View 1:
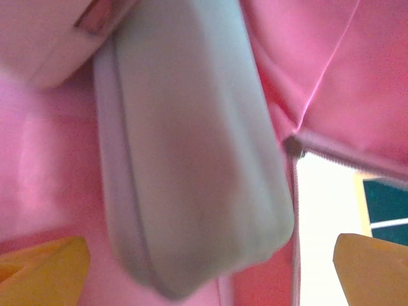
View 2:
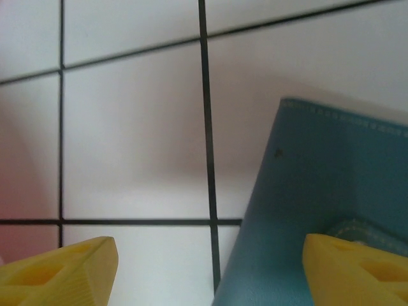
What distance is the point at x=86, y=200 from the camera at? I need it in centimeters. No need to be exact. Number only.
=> 15
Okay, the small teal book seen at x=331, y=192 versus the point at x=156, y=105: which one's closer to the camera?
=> small teal book seen at x=331, y=192
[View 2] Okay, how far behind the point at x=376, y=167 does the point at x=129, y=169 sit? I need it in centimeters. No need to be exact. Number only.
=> 5
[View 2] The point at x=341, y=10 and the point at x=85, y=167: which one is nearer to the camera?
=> point at x=341, y=10
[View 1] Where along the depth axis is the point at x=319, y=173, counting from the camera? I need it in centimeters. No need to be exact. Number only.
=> 35
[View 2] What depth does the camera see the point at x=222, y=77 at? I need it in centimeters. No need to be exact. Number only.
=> 13
